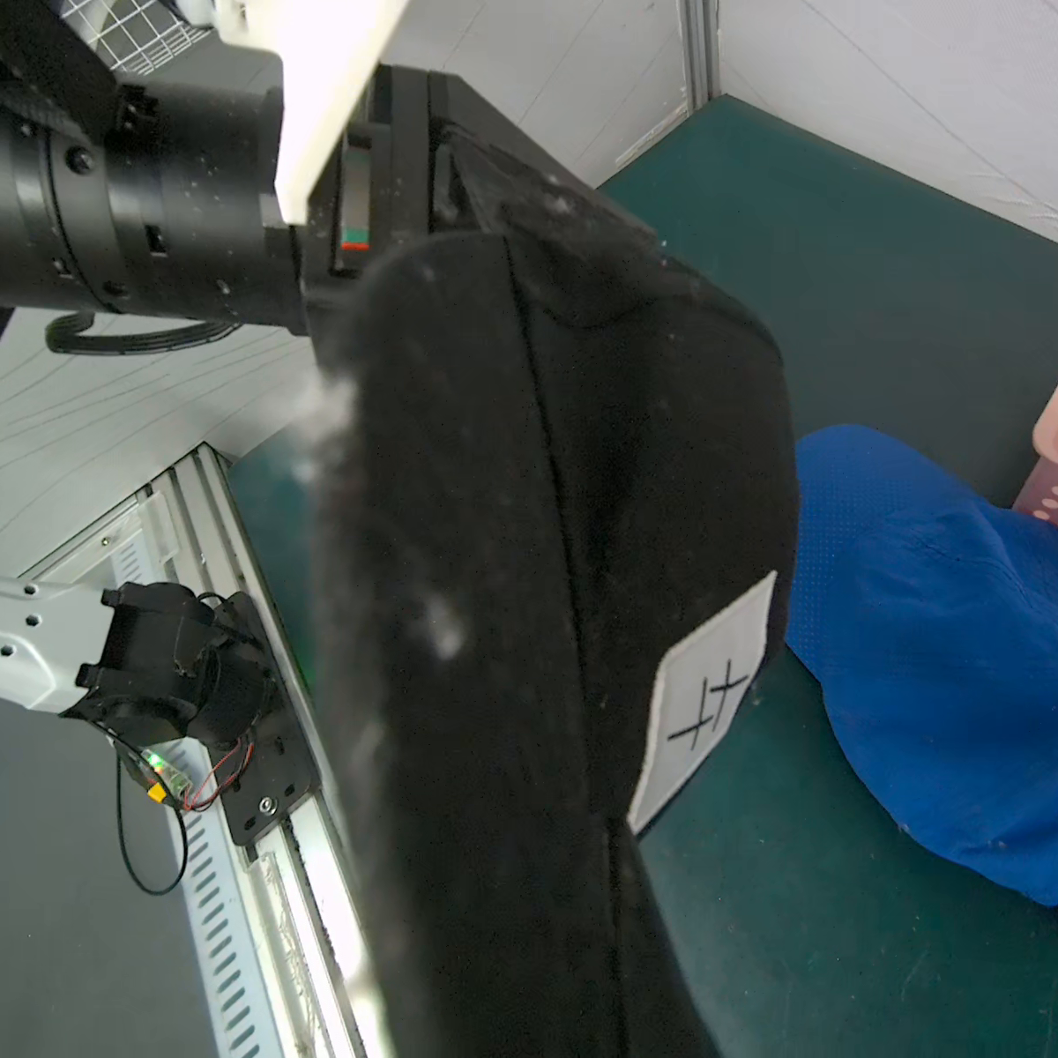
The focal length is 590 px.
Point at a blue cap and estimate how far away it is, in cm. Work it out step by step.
Position in the image: (971, 633)
Endpoints: (885, 807), (1039, 521)
Size in pixels = sqrt((1039 - 885)**2 + (807 - 521)**2) = 325 px
Actual size ~ 18.6 cm
Distance from the camera = focal length * actual size / size in pixels = 590 * 18.6 / 325 = 33.8 cm
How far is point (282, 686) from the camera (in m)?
0.497
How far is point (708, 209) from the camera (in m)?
0.667
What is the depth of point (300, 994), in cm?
38.8
